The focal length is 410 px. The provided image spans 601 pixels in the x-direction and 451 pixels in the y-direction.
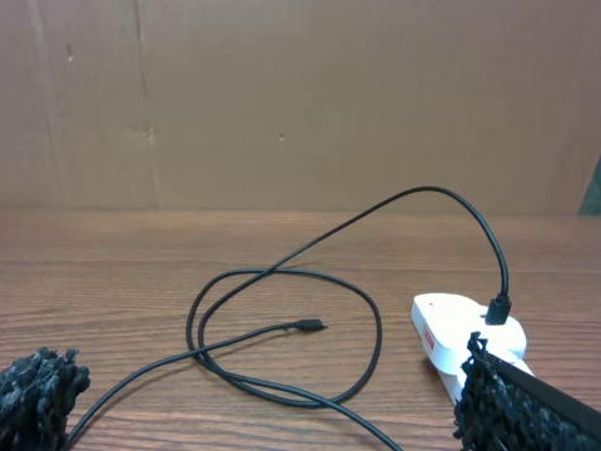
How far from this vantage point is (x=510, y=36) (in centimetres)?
54.9

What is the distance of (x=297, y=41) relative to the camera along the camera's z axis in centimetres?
53.9

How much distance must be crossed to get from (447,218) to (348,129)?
0.658 ft

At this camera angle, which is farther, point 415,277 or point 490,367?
point 415,277

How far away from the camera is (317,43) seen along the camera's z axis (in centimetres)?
54.1

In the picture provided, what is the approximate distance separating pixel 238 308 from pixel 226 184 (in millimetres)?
259

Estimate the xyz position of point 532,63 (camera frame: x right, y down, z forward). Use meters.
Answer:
(0.311, -0.218, 0.564)

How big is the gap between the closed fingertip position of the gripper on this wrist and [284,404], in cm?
23.5

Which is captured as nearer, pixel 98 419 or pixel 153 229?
pixel 98 419

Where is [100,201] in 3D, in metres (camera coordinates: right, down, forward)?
(-0.314, -0.038, 0.617)

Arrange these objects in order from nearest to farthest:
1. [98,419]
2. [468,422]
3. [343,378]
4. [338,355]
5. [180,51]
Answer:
[468,422] → [98,419] → [343,378] → [338,355] → [180,51]

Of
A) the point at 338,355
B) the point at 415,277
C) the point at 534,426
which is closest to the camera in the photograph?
the point at 534,426

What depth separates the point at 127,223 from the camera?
574 millimetres

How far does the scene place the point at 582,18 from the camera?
544mm

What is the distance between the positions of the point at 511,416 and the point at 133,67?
0.59 meters

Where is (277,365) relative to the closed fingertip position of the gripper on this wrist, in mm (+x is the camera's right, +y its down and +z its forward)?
(-13, 83, 248)

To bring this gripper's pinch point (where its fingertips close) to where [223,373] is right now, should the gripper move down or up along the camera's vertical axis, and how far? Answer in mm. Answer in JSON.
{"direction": "down", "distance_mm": 85}

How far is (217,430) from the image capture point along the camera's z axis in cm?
28.4

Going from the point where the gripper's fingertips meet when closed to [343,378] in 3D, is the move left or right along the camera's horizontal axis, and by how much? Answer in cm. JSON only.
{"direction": "right", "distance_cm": 4.2}

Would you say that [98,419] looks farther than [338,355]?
No

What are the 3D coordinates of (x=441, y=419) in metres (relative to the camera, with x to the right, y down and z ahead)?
(0.102, 0.142, 0.304)

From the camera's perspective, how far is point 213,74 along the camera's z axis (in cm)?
55.1

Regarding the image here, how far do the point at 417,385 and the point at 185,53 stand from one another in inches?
19.05

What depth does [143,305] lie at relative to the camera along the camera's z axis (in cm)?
40.7

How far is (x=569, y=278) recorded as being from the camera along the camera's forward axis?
19.11 inches

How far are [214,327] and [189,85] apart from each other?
0.35 m

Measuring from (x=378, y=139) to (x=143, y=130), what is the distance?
1.124 ft
